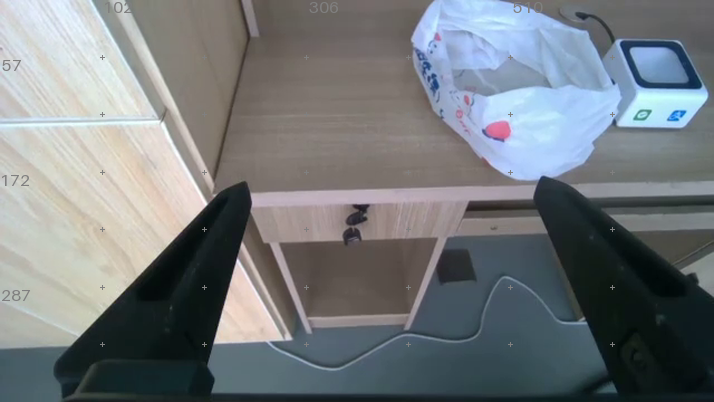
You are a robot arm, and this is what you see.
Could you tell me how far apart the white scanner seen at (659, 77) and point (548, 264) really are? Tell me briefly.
Around 32.4 inches, point to point.
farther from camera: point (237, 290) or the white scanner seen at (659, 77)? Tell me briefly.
Point (237, 290).
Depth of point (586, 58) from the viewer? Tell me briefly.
Close to 19.7 inches.
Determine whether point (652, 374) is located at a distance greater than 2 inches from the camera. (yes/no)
yes
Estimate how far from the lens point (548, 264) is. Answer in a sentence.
Its depth is about 47.0 inches.
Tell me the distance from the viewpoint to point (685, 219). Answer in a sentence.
The camera is 23.3 inches from point (685, 219).
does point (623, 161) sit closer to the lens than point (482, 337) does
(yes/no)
yes
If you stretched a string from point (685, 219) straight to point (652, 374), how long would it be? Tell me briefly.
Somewhere around 27.1 inches.
